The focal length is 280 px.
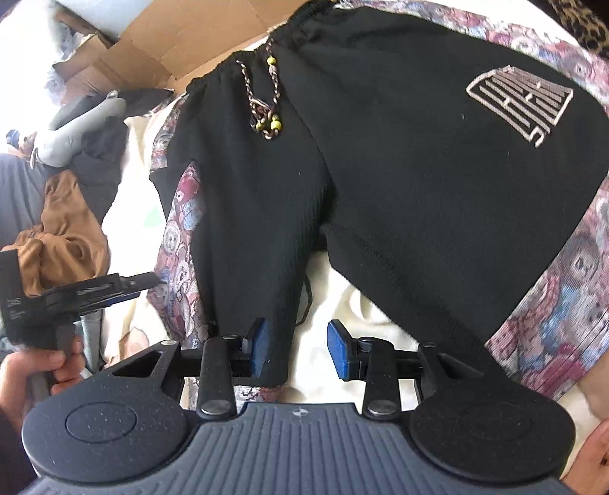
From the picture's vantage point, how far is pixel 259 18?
1.387 feet

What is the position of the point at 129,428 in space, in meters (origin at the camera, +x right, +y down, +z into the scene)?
(-0.036, 0.035, 0.044)

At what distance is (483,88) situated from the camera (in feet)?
0.575

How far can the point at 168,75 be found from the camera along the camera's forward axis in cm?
58.3

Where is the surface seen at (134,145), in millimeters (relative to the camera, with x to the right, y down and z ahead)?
(-331, -227, 464)

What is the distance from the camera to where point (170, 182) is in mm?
352

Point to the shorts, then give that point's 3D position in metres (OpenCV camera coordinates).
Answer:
(380,171), at (0.062, -0.068, 0.208)

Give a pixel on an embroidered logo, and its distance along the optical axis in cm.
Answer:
(522, 102), 15.5 cm

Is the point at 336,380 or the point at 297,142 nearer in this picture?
the point at 336,380

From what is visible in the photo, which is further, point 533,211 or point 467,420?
point 533,211

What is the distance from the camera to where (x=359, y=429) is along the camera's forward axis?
51 millimetres

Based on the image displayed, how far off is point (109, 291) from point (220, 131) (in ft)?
0.752

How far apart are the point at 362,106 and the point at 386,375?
0.243 meters

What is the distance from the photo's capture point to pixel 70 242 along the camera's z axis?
0.405 m

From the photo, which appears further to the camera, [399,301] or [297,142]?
[297,142]

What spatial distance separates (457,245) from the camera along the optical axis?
16.7cm

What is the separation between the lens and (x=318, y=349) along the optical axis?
7.95 inches

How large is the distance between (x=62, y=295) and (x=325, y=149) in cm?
26.7

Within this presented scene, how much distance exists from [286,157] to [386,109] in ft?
0.350
